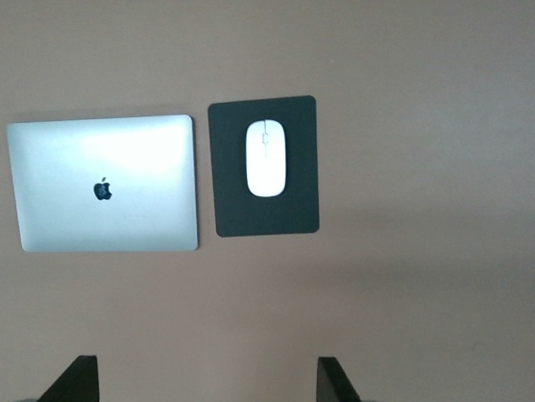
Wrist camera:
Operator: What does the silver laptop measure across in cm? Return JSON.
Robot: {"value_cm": 21.2}
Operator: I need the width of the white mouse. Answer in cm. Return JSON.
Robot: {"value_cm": 6.0}
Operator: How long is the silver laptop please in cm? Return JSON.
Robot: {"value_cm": 30.5}
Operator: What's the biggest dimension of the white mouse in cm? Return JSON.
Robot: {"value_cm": 11.4}
